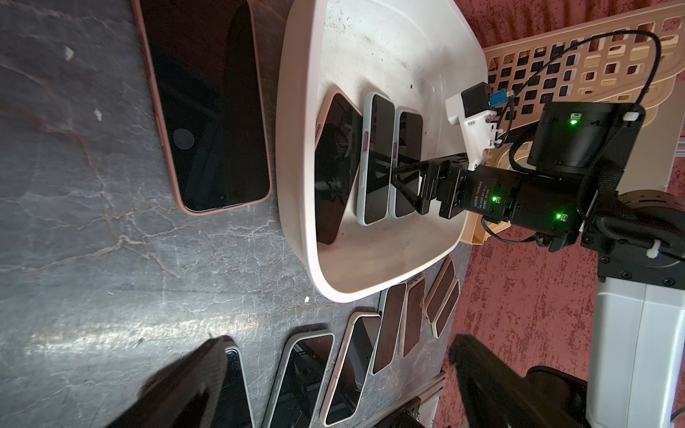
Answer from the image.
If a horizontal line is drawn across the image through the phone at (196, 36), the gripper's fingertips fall below it.
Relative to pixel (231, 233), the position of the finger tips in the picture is lower.
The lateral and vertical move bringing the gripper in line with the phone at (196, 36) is 3.8 inches left and 4.5 inches up.
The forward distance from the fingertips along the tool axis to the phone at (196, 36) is 5.2 inches.
